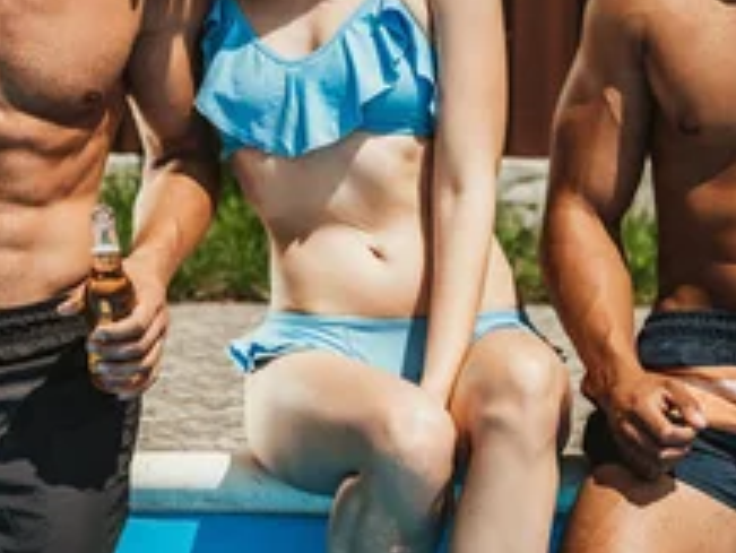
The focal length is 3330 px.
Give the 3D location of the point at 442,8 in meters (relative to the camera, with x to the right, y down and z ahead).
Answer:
(0.12, -0.42, 5.26)

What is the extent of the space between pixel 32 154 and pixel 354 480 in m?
0.72

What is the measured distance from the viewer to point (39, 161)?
17.2ft

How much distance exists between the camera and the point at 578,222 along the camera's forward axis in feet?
17.4

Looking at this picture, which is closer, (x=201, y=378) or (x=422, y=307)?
(x=422, y=307)

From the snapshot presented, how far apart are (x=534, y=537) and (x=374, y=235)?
582mm

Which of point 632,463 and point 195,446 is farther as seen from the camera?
point 195,446

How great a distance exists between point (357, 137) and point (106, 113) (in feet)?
1.35

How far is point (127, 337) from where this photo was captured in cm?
501

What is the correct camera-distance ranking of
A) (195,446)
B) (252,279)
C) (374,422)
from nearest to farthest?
1. (374,422)
2. (195,446)
3. (252,279)

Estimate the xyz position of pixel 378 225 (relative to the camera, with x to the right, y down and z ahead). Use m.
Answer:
(0.02, -0.08, 5.28)

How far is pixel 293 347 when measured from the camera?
5.24 meters

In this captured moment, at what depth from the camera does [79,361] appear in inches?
209

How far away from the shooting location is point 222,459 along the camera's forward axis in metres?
5.50

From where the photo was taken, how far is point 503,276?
5.44 meters

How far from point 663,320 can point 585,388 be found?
0.18 meters

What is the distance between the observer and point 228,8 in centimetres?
532

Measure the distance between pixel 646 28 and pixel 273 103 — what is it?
606mm

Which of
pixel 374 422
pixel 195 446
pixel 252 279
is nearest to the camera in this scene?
pixel 374 422

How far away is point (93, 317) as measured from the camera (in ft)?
16.7

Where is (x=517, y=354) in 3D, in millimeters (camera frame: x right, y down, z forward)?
(226, 118, 5044)

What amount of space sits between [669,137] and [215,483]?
93cm
